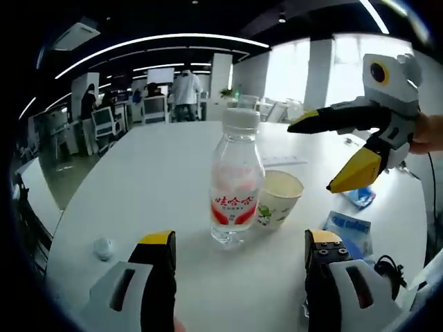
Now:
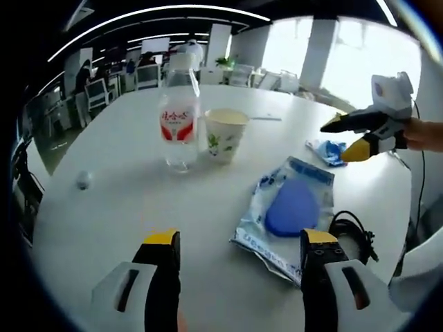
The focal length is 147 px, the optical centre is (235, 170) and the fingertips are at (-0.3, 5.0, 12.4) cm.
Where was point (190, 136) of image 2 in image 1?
[250, 219]
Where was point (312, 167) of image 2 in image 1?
[352, 219]
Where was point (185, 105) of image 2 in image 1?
[251, 189]
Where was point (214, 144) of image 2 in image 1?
[265, 215]
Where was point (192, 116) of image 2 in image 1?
[256, 199]
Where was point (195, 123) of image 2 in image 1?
[257, 204]
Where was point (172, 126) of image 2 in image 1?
[230, 212]
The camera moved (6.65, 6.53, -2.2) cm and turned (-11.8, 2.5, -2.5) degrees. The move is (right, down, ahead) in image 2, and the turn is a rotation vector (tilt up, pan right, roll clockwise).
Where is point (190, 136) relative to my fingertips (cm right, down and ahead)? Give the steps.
Match in image 1: (250, 219)
Lens distortion: small
With the camera's turn undone = (250, 219) rotated by (11.8, -2.5, 2.5) degrees = (242, 187)
Shift in x = 242 - 190 = 52 px
Pixels from centre = 242 - 235 = 7 px
Depth = (focal length * move right - pixels from centre * move ahead) / shift = (147 * 6.65 - 7 * (-2.2)) / 52 = (977.55 - (-15.4)) / 52 = 992.95 / 52 = 19.1 cm
Right of the camera ~ -6.2 cm
Down from the camera ~ -4.6 cm
Offset = (right, down, depth) - fingertips = (-6.2, -4.6, 19.1) - (-0.3, 5.0, 12.4) = (-5.9, -9.6, 6.7) cm
If I closed now, would that point be between the fingertips? no
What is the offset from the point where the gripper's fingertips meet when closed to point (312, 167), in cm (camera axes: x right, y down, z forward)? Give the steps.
Match in image 1: (352, 219)
Lens distortion: too large to triangulate
Depth ~ 25.2 cm
Right of the camera ~ 14.5 cm
Down from the camera ~ -0.6 cm
Offset = (right, down, depth) - fingertips = (14.5, -0.6, 25.2) - (-0.3, 5.0, 12.4) = (14.8, -5.6, 12.8) cm
If I closed now, would that point be between the fingertips? no
